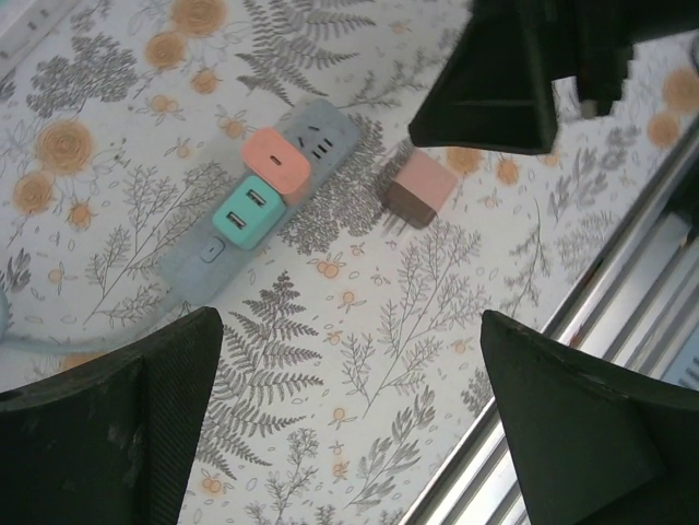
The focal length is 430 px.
How far is the salmon plug at pixel 280,162 from where the picture was taken in mm? Reply in plain English.
From the viewpoint of this photo, the salmon plug at pixel 280,162 is 265 mm away.
Tell me which of the surface at 439,168 and the teal plug at pixel 250,213 is more distant from the lens. Reply in plain English.
Seen from the camera, of the surface at 439,168 and the teal plug at pixel 250,213 the further one is the surface at 439,168.
Tell me the distance between the camera and the grey power strip at pixel 327,136. I need it in mm. Reply in plain English.
From the lens, the grey power strip at pixel 327,136 is about 310 mm away.
